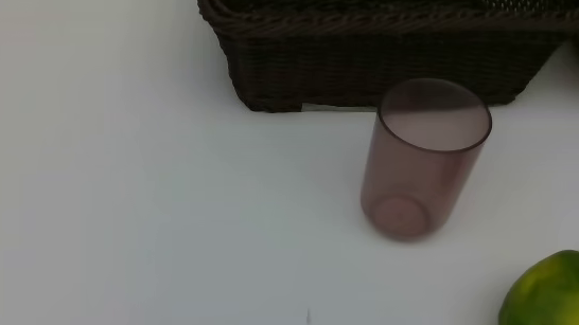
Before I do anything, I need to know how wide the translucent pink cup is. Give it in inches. About 2.5 in
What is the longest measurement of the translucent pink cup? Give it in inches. About 4.3 in
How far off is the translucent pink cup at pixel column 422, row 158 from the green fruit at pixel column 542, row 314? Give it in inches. About 4.2 in
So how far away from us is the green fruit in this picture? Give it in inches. About 13.6 in
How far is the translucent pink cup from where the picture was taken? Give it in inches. About 14.6 in
